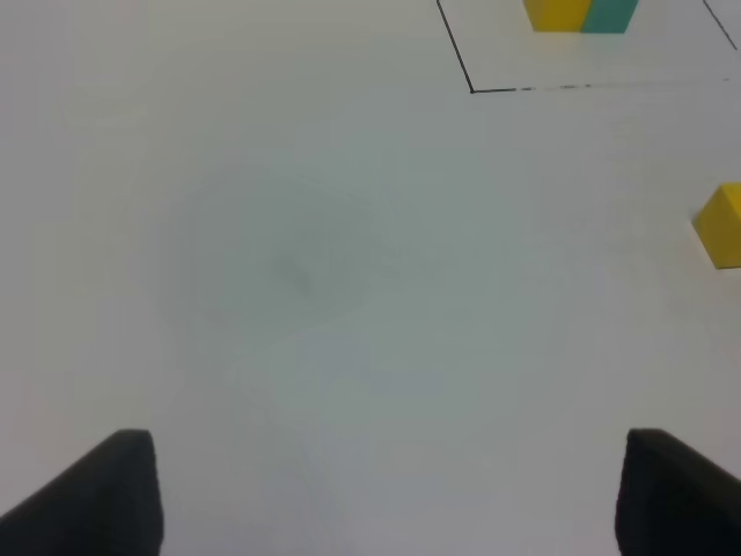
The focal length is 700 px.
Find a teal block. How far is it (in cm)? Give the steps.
Position in the image: (610, 22)
Endpoints: (587, 16), (631, 16)
Size in pixels = 631 - 587 = 44 px
Physical size ≈ 3.5 cm
Depth = focal length × physical size / size in pixels = 700 × 3.5 / 44 = 55.7 cm
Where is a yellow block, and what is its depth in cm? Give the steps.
Position in the image: (719, 220)
Endpoints: (717, 190), (717, 266)
Size in pixels = 266 - 190 = 76 px
Physical size ≈ 4.8 cm
Depth = focal length × physical size / size in pixels = 700 × 4.8 / 76 = 44.2 cm
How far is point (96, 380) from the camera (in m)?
0.359
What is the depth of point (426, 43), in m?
0.535
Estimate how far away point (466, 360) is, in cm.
38.9
